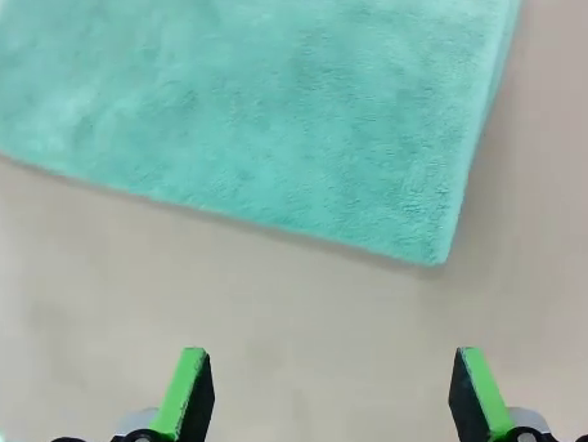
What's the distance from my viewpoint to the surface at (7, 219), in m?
0.321 metres.
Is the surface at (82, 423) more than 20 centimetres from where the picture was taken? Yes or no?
Yes.
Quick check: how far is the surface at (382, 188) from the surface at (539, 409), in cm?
17.3 centimetres.
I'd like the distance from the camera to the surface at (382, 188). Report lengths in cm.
24.4 centimetres.
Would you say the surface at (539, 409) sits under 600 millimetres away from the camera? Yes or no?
Yes.
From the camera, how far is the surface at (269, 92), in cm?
24.8 centimetres.
